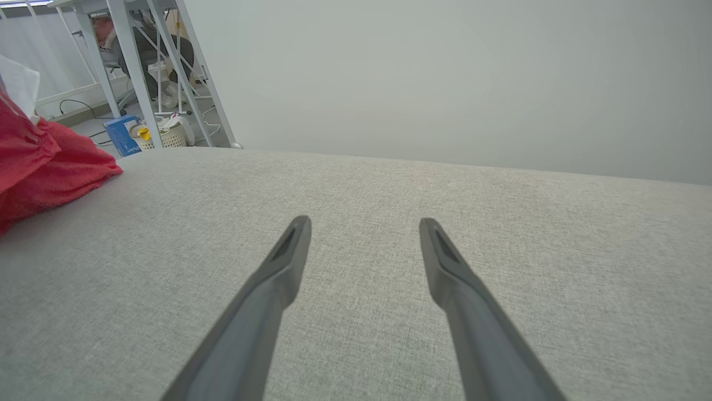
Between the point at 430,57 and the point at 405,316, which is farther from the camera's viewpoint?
the point at 430,57

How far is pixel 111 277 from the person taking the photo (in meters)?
0.221

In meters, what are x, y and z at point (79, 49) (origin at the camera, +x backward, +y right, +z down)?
(-2.023, -2.142, -1.160)

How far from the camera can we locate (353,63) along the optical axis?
0.496 meters

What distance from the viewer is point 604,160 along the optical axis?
41.4 cm

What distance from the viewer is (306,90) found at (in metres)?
0.570

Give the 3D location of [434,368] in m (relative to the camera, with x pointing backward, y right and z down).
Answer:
(-0.137, 0.041, 0.086)

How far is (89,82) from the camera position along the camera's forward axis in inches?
83.95

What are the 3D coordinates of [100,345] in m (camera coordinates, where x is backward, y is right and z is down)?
(-0.173, -0.168, 0.097)

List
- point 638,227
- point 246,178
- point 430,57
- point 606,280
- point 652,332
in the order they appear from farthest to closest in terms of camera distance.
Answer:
point 430,57 → point 246,178 → point 638,227 → point 606,280 → point 652,332

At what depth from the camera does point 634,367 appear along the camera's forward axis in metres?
0.130

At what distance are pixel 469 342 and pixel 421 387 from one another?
8.9 cm

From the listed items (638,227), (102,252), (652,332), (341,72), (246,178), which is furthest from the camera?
(341,72)

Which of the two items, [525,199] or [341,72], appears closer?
[525,199]

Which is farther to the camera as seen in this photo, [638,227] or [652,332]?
[638,227]

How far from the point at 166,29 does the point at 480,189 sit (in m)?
1.429

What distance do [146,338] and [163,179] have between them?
250mm

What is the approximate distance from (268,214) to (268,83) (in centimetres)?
44.3

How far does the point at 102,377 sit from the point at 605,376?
0.913 ft

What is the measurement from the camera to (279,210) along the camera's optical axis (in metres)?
0.265

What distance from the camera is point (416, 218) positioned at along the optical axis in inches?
9.23

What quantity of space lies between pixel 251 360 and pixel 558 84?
0.497 meters

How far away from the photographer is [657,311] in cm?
15.2
